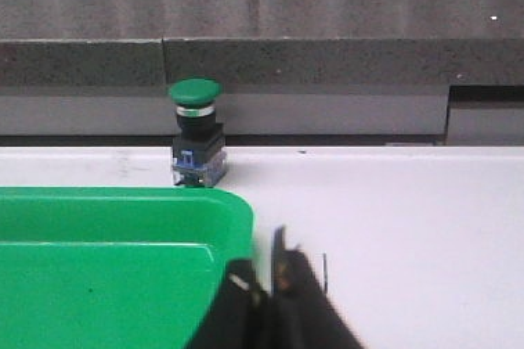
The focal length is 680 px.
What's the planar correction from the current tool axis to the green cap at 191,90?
left by 2.0 inches / down by 3.1 inches

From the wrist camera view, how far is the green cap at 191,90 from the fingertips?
roughly 14.8 inches

